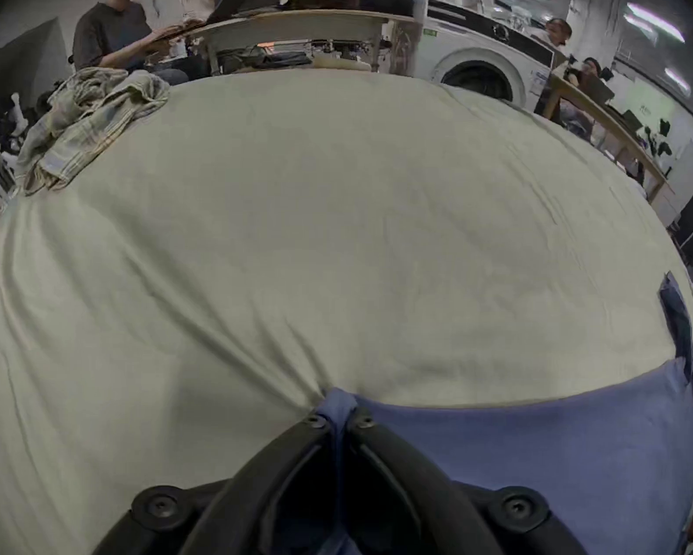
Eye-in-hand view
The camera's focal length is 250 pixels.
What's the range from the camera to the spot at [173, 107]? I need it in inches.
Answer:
It's roughly 11.1 inches from the lens.
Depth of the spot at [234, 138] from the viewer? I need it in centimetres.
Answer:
It's roughly 20.3 centimetres from the lens.
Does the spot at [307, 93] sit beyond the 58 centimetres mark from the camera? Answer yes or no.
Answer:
no
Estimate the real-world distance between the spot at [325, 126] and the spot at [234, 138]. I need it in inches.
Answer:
roughly 3.6 inches
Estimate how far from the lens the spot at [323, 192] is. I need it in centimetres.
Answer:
Somewhere near 16.1 centimetres.
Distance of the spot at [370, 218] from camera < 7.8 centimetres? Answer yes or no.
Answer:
no
